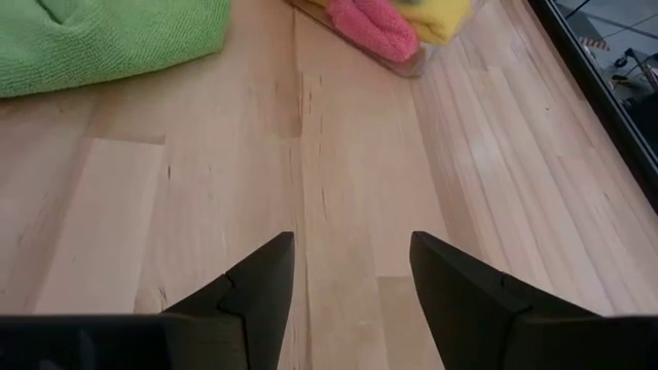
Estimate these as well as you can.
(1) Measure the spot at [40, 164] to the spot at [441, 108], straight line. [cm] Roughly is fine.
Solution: About 31 centimeters
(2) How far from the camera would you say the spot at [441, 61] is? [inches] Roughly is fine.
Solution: About 14 inches
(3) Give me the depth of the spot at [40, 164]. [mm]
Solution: About 188 millimeters
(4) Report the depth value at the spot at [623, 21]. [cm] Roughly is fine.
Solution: About 312 centimeters
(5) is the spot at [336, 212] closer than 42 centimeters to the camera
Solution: Yes
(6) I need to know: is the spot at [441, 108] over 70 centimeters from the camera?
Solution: No
